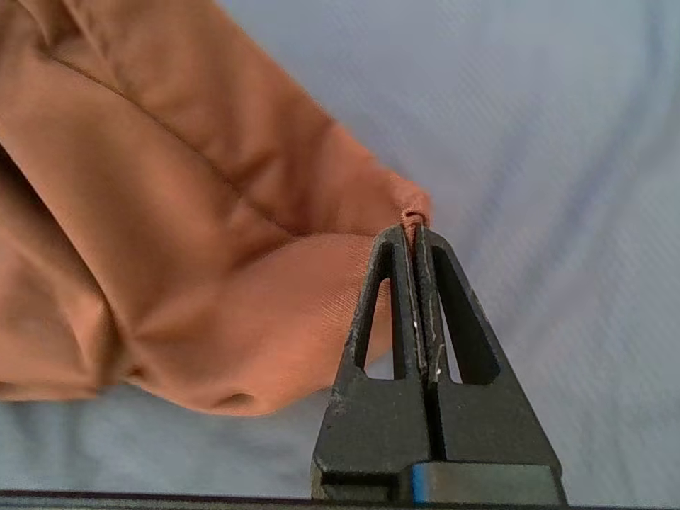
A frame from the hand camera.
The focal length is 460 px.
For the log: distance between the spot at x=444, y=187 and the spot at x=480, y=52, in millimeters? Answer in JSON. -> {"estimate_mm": 140}
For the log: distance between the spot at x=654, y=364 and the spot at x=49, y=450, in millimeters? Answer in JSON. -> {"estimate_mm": 465}
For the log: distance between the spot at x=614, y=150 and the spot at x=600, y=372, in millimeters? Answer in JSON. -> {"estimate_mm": 173}
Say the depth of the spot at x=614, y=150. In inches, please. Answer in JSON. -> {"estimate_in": 13.5}
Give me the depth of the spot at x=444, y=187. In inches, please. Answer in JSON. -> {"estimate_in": 14.7}
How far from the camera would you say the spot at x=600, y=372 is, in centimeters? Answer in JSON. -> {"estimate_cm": 29.7}
